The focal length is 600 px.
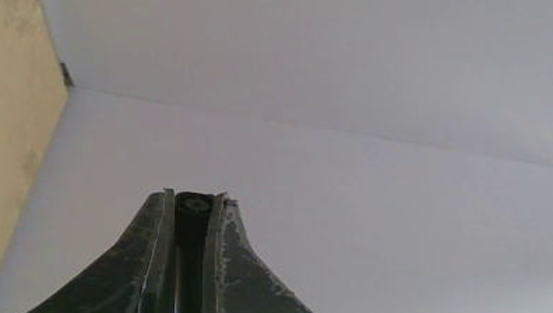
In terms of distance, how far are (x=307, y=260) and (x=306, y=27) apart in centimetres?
33.2

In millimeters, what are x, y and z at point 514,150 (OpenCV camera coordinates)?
(360, -11, 946)

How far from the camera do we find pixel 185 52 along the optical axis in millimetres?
860

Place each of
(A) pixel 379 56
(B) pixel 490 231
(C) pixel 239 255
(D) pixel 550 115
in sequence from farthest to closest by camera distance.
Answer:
(B) pixel 490 231, (D) pixel 550 115, (A) pixel 379 56, (C) pixel 239 255

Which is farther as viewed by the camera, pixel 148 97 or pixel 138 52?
pixel 148 97

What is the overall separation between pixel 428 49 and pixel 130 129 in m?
0.47

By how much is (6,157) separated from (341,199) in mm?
487

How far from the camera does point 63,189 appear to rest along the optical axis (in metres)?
0.89

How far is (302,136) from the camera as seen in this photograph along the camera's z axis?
3.220 ft

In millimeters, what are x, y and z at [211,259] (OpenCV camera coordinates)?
(-11, 17, 104)

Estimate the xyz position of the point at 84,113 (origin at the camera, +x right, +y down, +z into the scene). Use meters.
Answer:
(-0.316, -0.070, 0.961)

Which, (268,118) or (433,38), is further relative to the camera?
(268,118)

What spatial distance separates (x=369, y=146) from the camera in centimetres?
98.1

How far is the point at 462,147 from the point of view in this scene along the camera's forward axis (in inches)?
37.66

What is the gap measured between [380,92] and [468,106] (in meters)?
0.12

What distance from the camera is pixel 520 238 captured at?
36.45 inches

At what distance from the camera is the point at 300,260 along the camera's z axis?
87.9cm

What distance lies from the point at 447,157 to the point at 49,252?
62.6 cm

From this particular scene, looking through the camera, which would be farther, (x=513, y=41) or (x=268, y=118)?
(x=268, y=118)

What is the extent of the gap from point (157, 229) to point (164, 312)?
23 mm

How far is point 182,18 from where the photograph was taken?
2.615 ft

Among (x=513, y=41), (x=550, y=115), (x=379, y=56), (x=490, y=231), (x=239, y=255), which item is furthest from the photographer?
(x=490, y=231)

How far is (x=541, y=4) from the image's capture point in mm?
690
